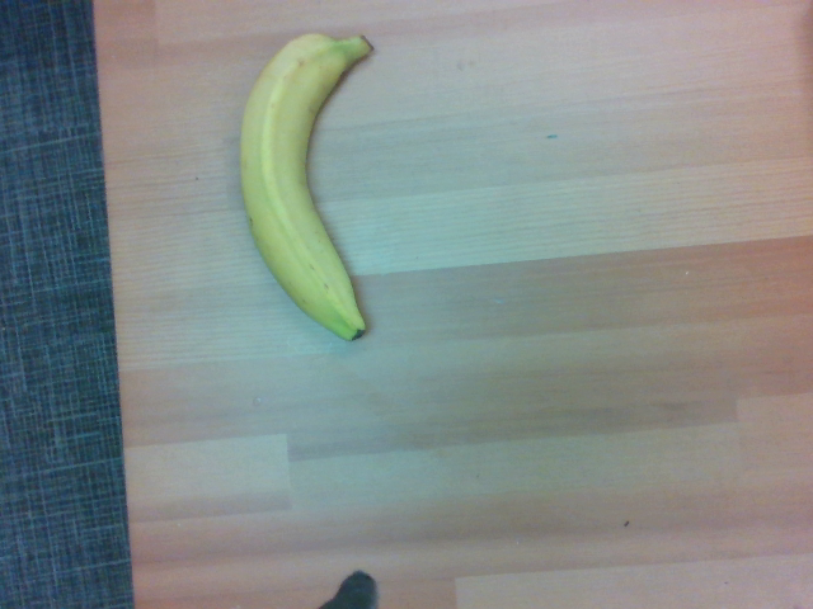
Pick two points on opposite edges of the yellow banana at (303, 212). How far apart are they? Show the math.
Actual size ≈ 15.1 cm
Edge pixels: (301, 309), (307, 35)
Apparent size = √((307 - 301)² + (309 - 35)²) = 274 px
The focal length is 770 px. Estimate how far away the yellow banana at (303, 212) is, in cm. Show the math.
Distance = focal length × actual size / apparent size = 770 × 15.1 / 274 = 42.4 cm
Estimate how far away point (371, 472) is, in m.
0.433
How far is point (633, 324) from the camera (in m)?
0.431
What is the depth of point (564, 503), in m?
0.428
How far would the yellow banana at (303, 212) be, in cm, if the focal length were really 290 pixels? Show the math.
Distance = focal length × actual size / apparent size = 290 × 15.1 / 274 = 16.0 cm
